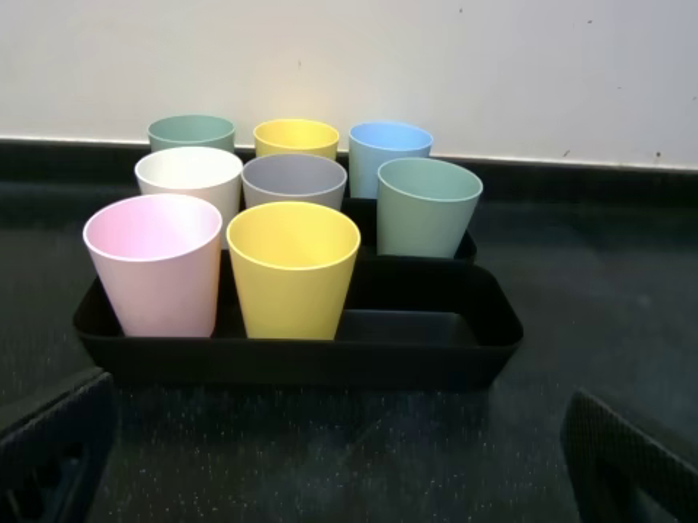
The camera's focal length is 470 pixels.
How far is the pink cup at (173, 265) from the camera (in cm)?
25.2
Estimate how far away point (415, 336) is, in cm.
32.4
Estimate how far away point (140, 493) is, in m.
0.223
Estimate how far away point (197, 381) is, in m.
0.276
